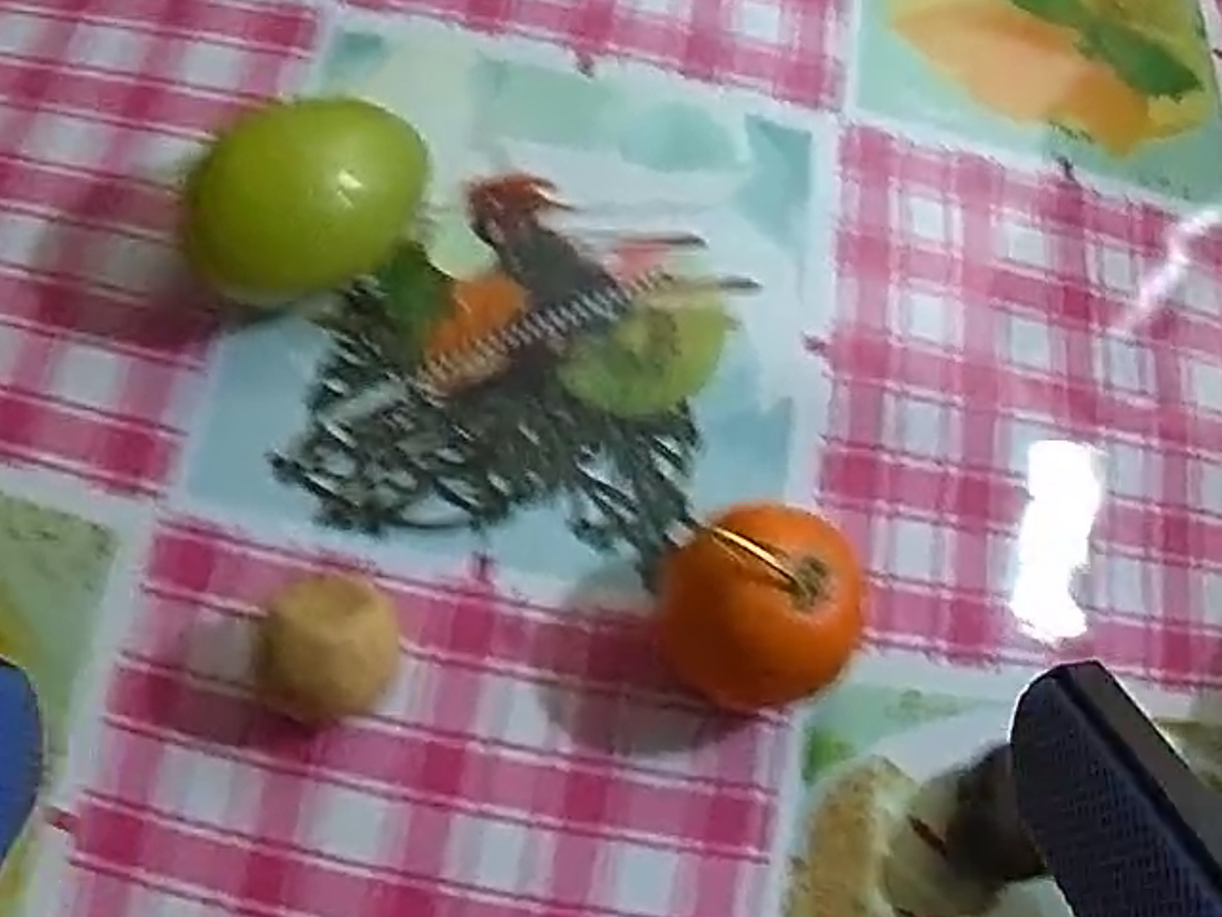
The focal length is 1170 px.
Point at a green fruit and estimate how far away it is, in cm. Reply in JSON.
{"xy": [300, 203], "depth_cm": 20.9}
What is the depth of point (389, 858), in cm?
18.9
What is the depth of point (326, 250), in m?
0.21
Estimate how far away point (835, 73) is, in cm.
27.4
